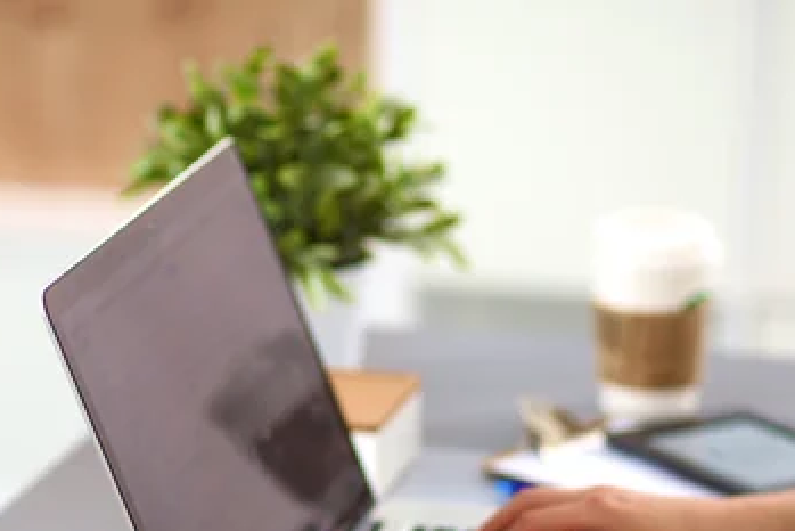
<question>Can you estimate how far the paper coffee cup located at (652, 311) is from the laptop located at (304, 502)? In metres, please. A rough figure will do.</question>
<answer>0.4 m.</answer>
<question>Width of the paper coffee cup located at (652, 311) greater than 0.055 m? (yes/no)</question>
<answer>Yes.</answer>
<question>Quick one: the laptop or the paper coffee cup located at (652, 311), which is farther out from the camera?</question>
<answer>The paper coffee cup.</answer>
